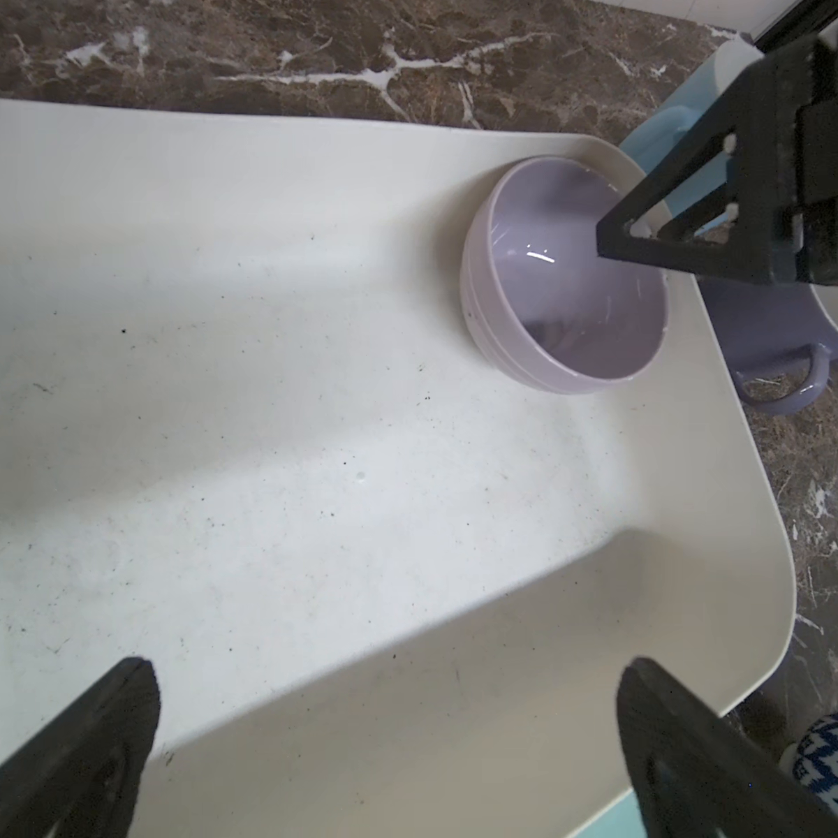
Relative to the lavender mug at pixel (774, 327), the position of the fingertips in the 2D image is lower.
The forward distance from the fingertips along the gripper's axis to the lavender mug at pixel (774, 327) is 23 cm.
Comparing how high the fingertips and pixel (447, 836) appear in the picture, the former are higher.
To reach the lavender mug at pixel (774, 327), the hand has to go right.
